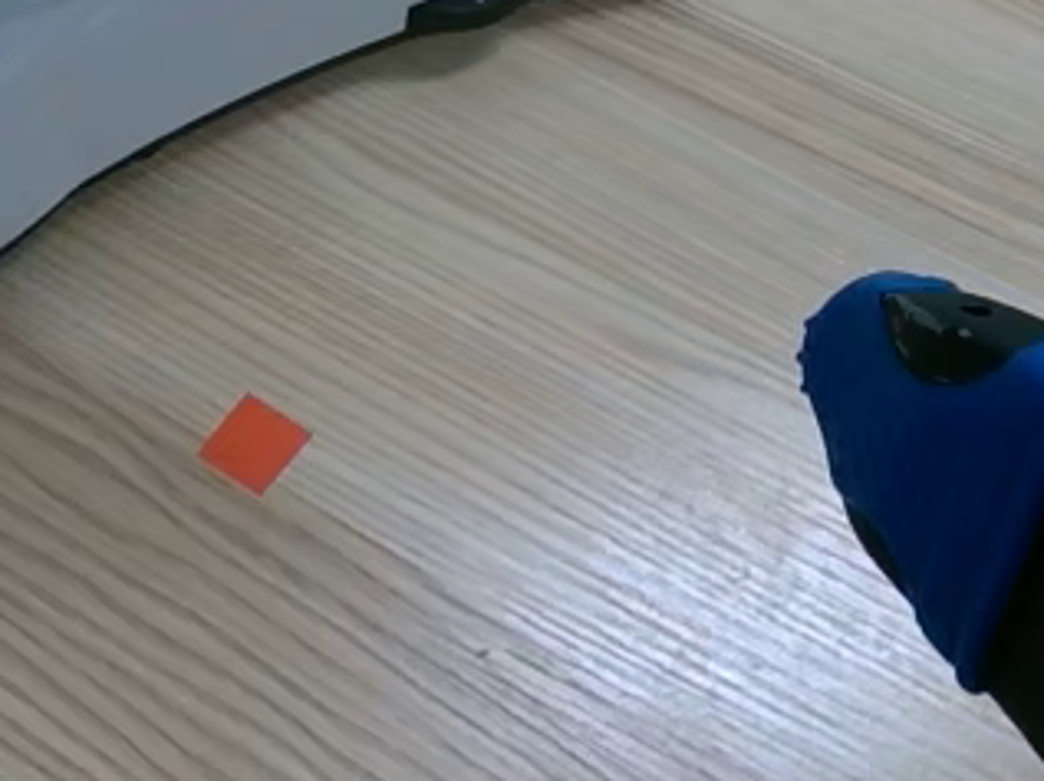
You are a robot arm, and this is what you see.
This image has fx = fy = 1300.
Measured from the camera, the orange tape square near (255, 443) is 301 mm away.
